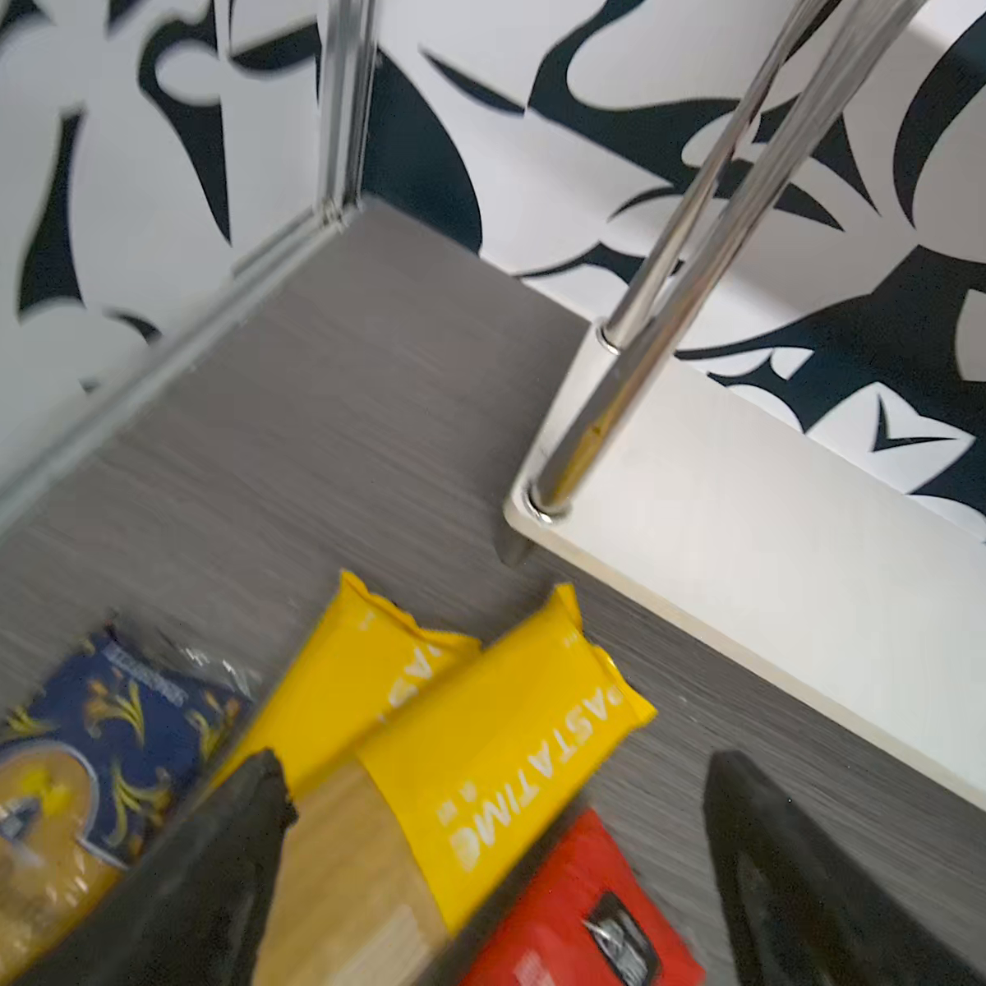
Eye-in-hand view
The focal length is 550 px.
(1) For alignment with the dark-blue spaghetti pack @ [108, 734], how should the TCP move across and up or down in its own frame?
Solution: 15.9 cm left, 10.8 cm down
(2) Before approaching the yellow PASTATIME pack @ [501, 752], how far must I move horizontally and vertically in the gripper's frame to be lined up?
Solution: 0.8 cm right, 15.0 cm down
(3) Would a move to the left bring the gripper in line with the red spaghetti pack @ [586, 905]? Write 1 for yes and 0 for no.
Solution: 0
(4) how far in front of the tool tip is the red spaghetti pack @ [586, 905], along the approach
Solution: 8.0 cm
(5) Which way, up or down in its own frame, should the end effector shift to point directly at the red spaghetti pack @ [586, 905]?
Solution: down
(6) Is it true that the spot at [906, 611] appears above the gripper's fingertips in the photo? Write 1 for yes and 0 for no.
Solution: 1
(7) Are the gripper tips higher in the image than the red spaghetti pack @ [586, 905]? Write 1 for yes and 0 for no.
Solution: 1
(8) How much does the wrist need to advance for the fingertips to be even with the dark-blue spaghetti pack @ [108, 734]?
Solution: 9.9 cm
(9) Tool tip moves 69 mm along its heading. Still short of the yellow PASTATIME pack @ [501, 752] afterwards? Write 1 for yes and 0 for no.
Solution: 1
